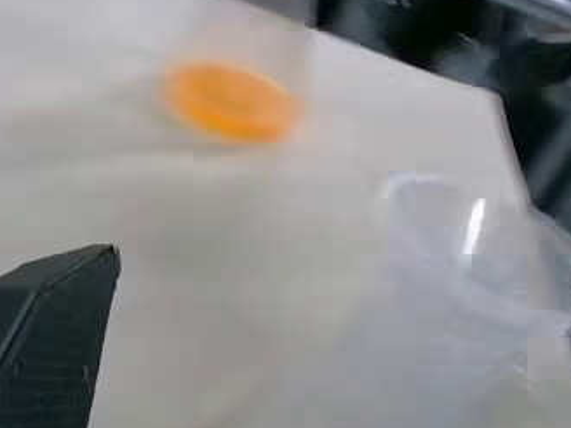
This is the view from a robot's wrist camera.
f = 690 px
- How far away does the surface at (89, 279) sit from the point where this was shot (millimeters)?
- 90 mm
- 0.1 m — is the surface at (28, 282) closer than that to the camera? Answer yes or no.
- yes
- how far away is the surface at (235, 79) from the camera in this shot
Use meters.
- 0.480 m
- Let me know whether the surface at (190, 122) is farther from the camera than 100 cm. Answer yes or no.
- no
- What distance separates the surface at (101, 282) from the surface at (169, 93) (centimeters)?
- 41.5 cm
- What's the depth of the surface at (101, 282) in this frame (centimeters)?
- 9.5 cm
